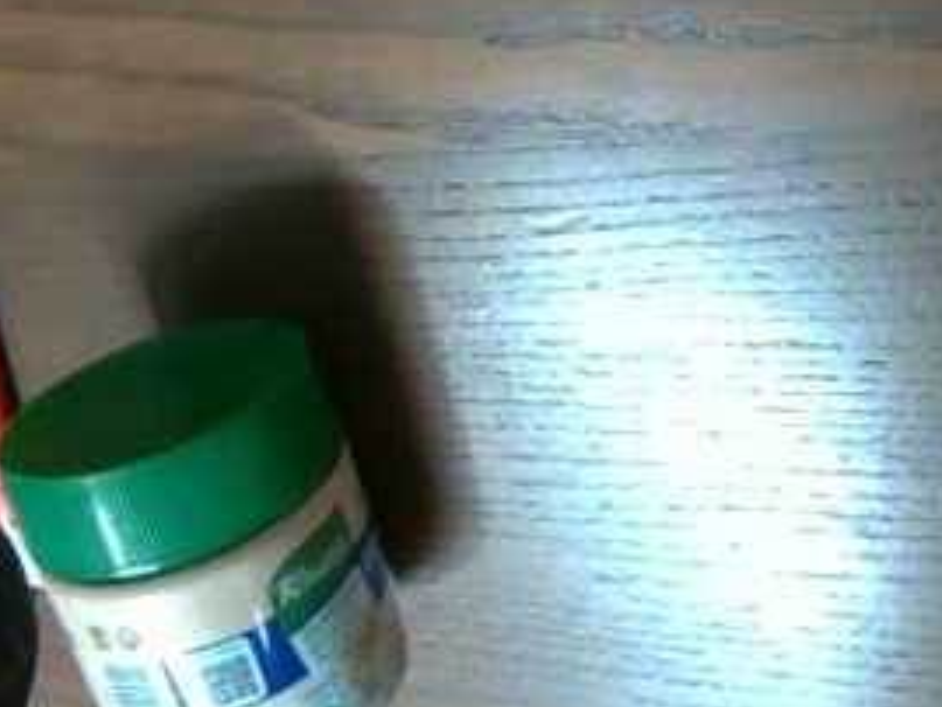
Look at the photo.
Would you say the green lid is wider than 4 in?
No
